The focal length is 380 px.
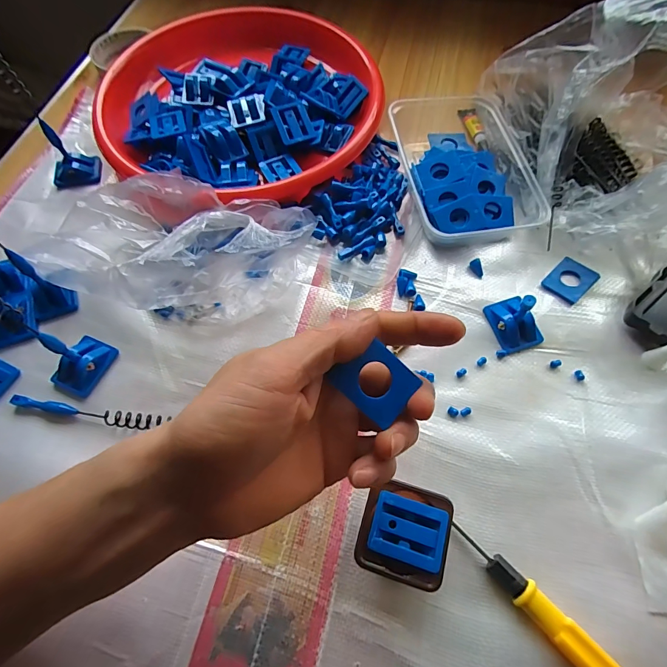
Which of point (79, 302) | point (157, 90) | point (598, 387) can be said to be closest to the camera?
point (598, 387)

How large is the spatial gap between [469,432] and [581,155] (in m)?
0.291

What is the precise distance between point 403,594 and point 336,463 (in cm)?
11.7

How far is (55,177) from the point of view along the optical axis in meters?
0.399

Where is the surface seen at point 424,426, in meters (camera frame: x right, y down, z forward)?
(0.069, 0.069, 0.290)

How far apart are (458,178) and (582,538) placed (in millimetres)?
304

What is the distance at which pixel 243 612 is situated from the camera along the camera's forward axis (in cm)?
24.4

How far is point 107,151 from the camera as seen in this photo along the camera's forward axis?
38.1 centimetres

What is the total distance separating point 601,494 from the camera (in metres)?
0.269

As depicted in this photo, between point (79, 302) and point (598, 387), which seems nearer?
point (598, 387)

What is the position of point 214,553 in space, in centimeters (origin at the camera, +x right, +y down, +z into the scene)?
(-7.9, 14.6, 25.8)

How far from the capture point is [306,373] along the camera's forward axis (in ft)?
0.538

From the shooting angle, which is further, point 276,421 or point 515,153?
point 515,153

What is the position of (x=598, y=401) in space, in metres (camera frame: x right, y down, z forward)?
(0.204, 0.052, 0.296)

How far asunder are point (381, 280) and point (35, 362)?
299 millimetres

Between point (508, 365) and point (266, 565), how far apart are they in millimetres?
231

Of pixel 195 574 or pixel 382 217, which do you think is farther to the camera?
pixel 382 217

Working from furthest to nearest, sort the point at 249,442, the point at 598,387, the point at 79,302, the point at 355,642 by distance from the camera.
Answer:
1. the point at 79,302
2. the point at 598,387
3. the point at 355,642
4. the point at 249,442

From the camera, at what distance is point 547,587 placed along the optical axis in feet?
0.813

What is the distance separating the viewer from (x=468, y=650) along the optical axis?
234 mm

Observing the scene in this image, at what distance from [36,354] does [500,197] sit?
1.421ft

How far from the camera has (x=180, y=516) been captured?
6.31 inches

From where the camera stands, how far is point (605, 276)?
346mm
